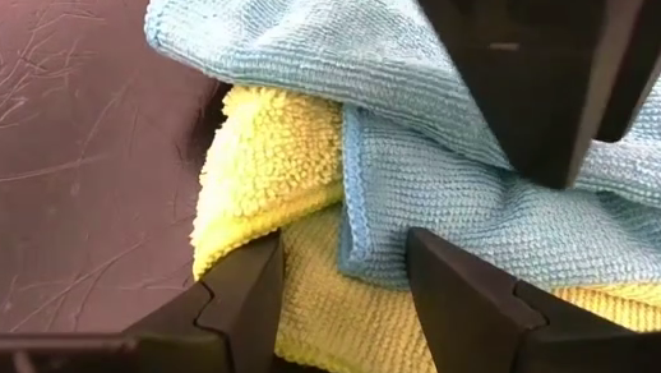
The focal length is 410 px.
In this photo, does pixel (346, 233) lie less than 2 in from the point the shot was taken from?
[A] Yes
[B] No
B
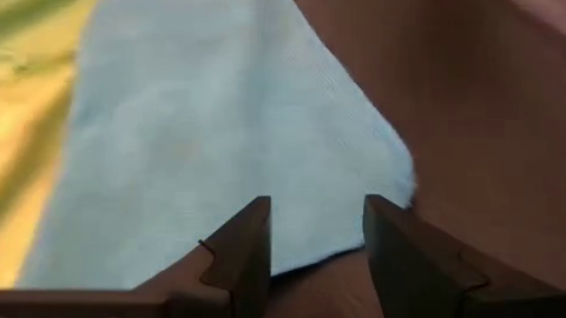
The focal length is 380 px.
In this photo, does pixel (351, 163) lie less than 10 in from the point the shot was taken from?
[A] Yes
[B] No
A
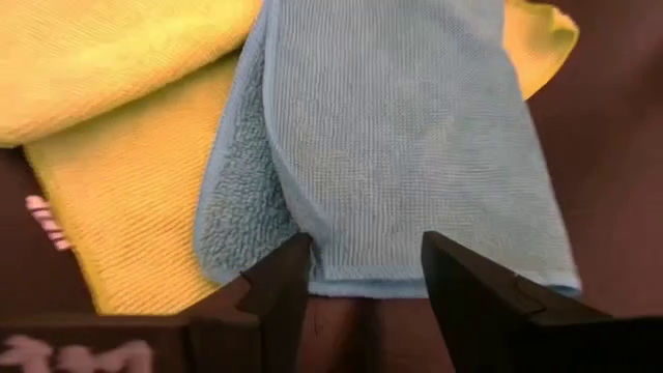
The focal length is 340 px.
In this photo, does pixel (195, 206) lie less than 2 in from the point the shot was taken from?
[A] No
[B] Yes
A
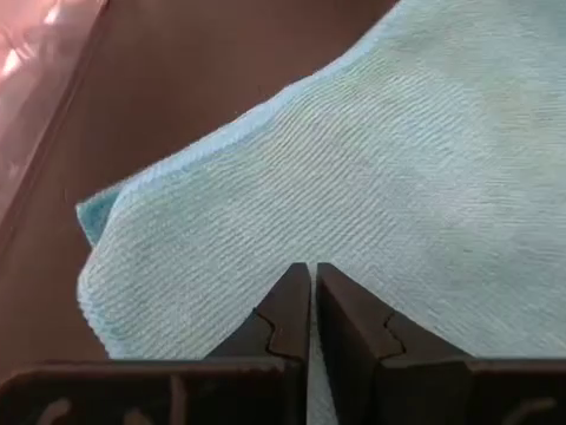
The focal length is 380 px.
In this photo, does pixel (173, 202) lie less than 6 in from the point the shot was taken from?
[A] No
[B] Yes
B
